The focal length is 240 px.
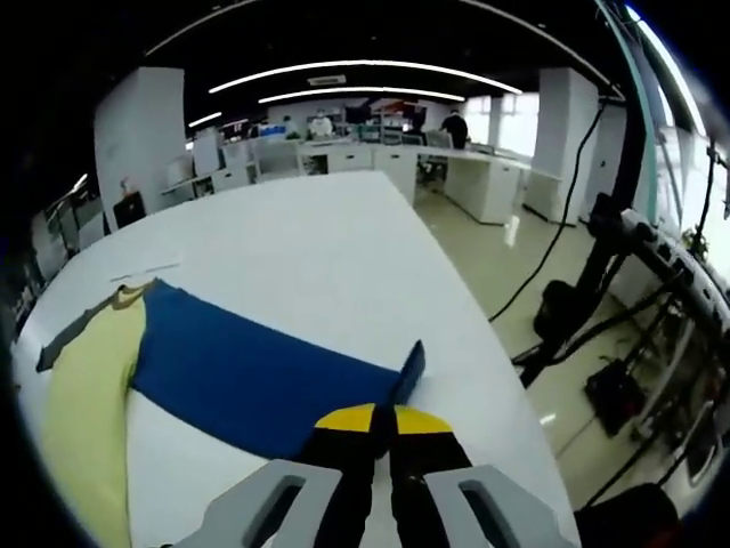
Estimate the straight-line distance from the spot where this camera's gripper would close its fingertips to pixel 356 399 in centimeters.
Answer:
4.6

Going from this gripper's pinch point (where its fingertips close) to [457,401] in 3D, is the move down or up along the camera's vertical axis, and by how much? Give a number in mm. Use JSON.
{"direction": "down", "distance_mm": 27}

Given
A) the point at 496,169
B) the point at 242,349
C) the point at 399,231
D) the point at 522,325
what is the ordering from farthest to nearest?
the point at 496,169 → the point at 522,325 → the point at 399,231 → the point at 242,349

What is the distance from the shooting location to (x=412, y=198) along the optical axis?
2.207 meters

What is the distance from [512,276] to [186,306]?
1945mm

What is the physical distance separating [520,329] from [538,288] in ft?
1.826

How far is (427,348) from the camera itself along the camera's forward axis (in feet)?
0.676

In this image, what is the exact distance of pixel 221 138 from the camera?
170.6 centimetres

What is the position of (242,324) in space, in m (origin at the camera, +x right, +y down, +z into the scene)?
(-0.139, 0.032, 0.220)

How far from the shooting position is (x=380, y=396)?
0.530 feet

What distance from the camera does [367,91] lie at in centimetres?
429.0

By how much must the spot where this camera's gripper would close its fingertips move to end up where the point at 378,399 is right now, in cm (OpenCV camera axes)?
(-1.1, 1.9, 3.2)

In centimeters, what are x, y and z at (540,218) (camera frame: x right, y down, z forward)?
(238.5, -110.0, 285.7)

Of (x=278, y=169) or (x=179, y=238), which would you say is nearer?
(x=179, y=238)

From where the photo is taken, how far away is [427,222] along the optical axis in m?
2.423

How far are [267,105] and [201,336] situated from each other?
6424 mm

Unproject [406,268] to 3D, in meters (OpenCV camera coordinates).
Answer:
(0.036, -0.031, 0.300)

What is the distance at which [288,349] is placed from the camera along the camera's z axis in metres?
0.198

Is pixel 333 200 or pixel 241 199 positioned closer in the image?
pixel 333 200

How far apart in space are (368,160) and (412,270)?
2.036m

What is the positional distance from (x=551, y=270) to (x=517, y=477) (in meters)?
2.261

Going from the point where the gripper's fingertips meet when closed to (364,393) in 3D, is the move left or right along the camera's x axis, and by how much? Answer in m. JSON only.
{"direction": "left", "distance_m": 0.021}

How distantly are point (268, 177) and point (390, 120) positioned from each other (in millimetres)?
3631

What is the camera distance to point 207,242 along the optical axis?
38.3cm

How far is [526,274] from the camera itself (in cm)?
171.1

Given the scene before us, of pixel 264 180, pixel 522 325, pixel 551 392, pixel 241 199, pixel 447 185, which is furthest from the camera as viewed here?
pixel 447 185

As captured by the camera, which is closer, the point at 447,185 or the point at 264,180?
the point at 264,180
